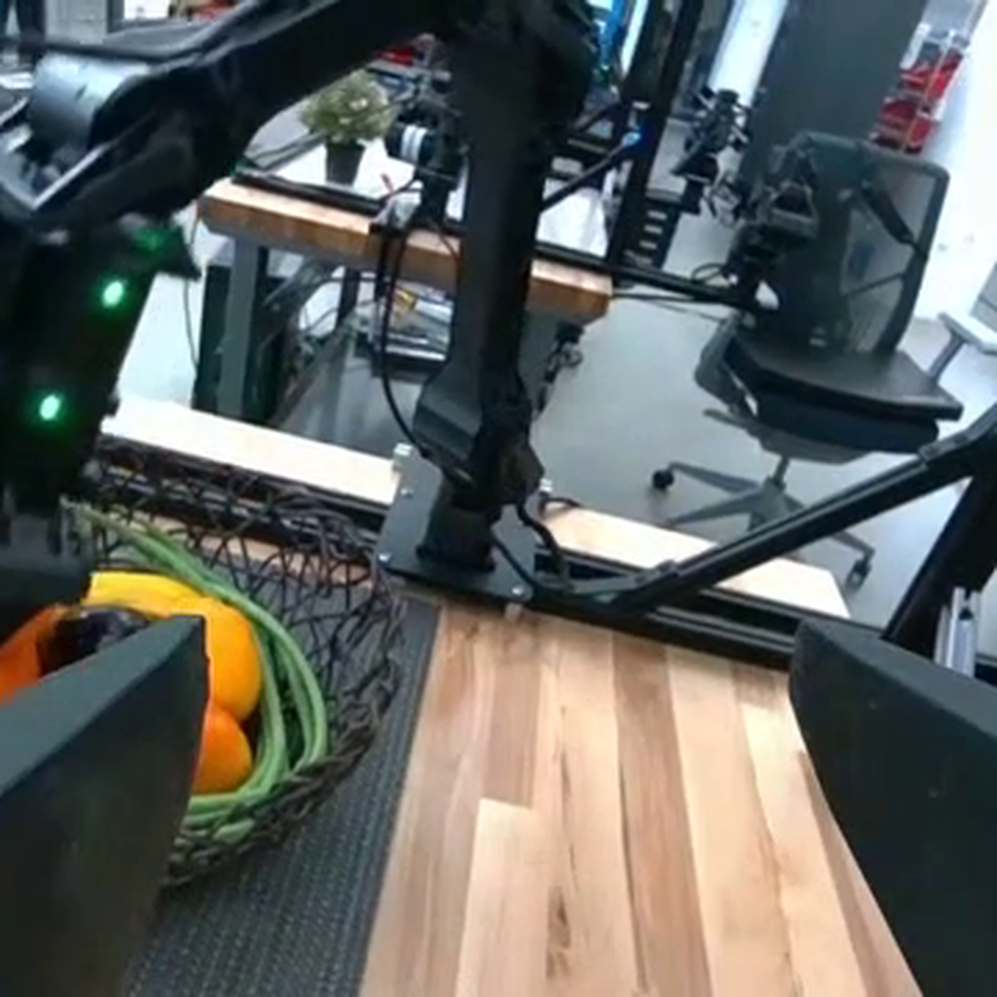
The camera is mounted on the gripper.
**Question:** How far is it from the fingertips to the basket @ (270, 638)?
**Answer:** About 44.5cm.

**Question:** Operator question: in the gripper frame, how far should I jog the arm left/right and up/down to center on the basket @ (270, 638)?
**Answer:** 11.4cm to the left; 20.2cm down.

